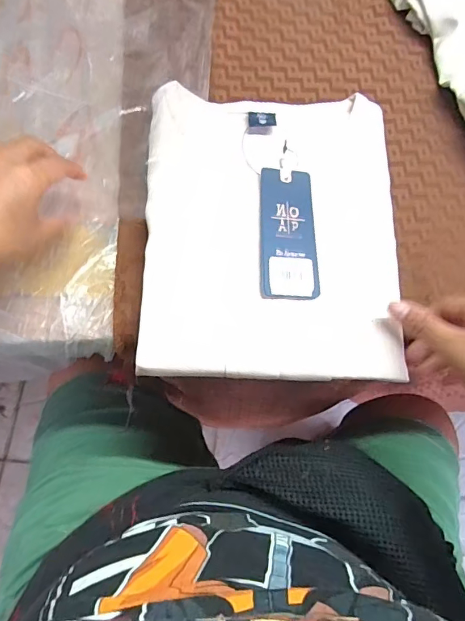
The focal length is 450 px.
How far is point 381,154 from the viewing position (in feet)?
1.363

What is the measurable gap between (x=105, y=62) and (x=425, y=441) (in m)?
0.538

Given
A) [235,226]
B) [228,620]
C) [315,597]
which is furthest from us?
[235,226]

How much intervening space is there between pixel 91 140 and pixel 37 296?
0.164 meters

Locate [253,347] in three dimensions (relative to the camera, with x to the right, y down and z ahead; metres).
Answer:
(0.016, 0.028, 0.340)

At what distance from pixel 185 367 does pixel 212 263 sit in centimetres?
8.9

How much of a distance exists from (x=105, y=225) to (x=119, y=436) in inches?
8.61

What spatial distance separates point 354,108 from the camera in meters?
0.431

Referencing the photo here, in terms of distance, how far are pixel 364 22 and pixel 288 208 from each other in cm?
27.7

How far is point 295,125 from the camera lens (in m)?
0.413

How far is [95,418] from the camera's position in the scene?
490 millimetres

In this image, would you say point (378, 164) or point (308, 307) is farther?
point (378, 164)

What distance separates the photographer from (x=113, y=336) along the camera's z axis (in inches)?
14.17

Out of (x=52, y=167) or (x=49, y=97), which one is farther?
(x=49, y=97)

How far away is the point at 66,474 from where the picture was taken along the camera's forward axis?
0.437 metres

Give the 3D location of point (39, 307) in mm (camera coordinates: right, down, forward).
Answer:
(-156, -3, 365)

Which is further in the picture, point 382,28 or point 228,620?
point 382,28

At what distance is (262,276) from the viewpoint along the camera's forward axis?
0.358 metres

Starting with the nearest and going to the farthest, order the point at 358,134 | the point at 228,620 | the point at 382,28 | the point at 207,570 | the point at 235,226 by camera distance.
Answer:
the point at 228,620
the point at 207,570
the point at 235,226
the point at 358,134
the point at 382,28

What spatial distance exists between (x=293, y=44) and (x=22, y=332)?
0.401m

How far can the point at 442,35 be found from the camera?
18.89 inches

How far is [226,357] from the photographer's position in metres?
0.337

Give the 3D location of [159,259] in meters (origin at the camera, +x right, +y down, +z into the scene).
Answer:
(-0.059, -0.041, 0.366)
